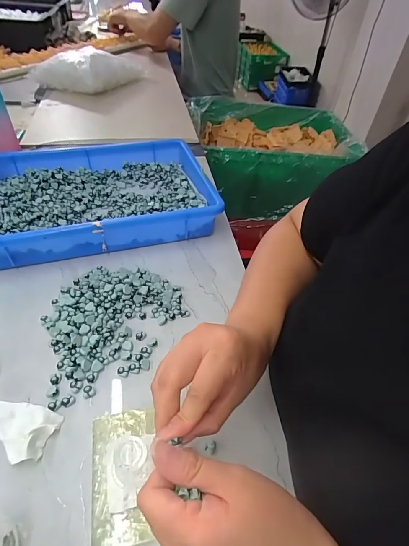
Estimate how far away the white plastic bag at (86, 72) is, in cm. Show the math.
Edge pixels: (30, 70), (144, 70)
Physical size ≈ 35.3 cm
Apparent size = 144 - 30 = 114 px
Focal length ≈ 330 px
Depth = focal length * physical size / apparent size = 330 * 35.3 / 114 = 102.2 cm
